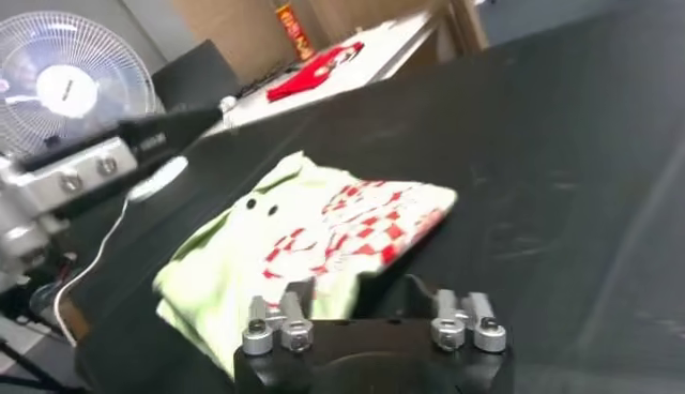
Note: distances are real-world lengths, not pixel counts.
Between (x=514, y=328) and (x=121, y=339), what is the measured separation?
40.9 centimetres

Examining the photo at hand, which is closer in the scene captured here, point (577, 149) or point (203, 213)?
point (577, 149)

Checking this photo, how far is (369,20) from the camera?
1.380 metres

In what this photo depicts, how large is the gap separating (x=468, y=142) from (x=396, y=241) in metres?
0.173

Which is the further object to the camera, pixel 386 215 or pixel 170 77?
pixel 170 77

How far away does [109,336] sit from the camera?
0.414 metres

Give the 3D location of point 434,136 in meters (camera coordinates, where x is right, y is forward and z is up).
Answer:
(0.106, 0.416, 0.079)

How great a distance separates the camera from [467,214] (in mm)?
284

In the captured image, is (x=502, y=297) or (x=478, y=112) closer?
(x=502, y=297)

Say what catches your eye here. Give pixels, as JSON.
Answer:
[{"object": "shirt", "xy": [299, 231]}]

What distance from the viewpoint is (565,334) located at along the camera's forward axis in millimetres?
175

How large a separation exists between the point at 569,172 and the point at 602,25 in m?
0.285

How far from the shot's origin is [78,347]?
0.427 meters

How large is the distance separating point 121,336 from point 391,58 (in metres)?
0.820

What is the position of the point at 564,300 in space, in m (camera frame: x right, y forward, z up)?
(0.120, 0.190, -0.053)

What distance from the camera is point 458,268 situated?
0.803ft

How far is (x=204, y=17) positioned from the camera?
5.712ft

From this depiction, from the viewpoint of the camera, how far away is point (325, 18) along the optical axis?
1.421 metres
